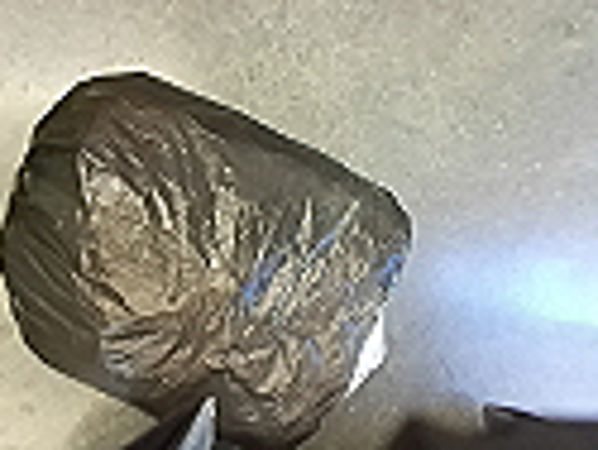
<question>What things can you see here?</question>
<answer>a wrinkled shiny bundle, a speckled surface, dark gripper parts</answer>
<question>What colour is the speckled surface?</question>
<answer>greyish beige</answer>
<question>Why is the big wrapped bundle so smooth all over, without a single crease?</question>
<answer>It isn't smooth; its wrapping is crinkled, with plenty of folds and creases.</answer>
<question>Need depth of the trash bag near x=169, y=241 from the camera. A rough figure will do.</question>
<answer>About 0.32 metres.</answer>
